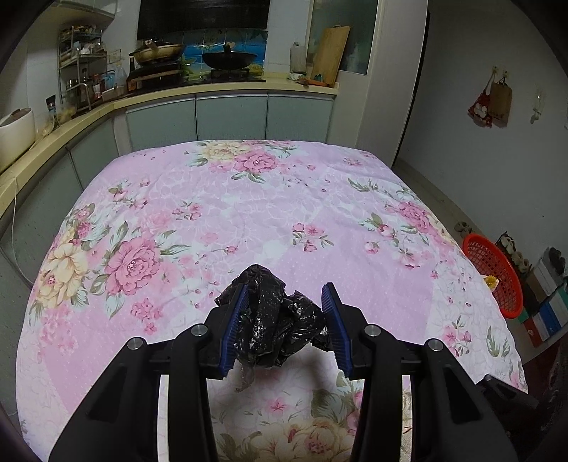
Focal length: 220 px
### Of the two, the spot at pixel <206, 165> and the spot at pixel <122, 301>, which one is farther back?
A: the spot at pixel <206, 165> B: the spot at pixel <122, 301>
A

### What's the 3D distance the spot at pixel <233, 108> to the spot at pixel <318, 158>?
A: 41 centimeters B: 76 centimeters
B

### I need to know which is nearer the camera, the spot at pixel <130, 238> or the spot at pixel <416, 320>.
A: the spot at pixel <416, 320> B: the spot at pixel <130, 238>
A

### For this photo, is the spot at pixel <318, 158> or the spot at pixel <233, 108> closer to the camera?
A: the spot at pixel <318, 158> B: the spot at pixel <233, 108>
A

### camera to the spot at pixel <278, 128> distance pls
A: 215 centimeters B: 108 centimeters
B

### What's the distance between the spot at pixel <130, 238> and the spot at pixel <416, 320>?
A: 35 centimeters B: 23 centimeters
A

